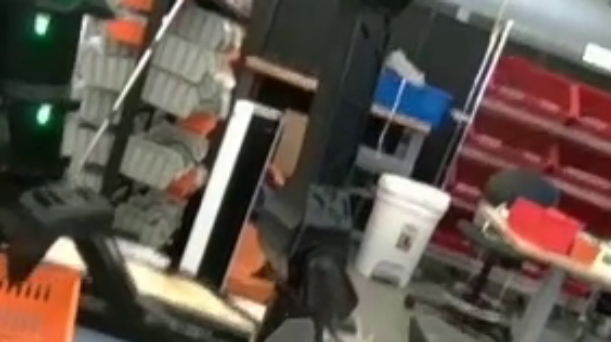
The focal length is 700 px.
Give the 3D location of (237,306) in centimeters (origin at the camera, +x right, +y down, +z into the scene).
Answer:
(-7.0, 13.9, 70.6)

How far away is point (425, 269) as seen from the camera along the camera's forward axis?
3599mm

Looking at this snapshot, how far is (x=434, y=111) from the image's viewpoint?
362.8cm

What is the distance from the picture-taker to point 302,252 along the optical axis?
1.865 ft

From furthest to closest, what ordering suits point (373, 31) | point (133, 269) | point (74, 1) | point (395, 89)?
1. point (395, 89)
2. point (133, 269)
3. point (373, 31)
4. point (74, 1)

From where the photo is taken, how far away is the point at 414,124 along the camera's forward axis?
143.32 inches

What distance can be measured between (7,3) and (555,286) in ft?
8.137

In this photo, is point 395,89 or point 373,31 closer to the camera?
point 373,31

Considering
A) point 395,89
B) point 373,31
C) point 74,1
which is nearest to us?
point 74,1

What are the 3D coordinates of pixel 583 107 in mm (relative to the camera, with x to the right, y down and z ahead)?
(1489, -337, 3805)

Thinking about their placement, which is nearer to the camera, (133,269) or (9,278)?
(9,278)

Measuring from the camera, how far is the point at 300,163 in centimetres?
58.2

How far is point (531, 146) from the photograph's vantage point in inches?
148.77

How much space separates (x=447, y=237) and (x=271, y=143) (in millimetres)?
1522

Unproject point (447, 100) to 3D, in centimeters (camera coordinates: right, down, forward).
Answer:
(72.7, -35.7, 365.1)

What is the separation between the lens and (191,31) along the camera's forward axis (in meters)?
2.717

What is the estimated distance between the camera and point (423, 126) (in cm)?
364.6

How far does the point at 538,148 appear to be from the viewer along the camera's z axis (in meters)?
3.781

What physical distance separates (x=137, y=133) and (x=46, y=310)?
2.260 m

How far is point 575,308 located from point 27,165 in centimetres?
370.2

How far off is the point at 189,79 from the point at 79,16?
2.291m

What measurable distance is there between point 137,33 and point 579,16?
2.888 meters
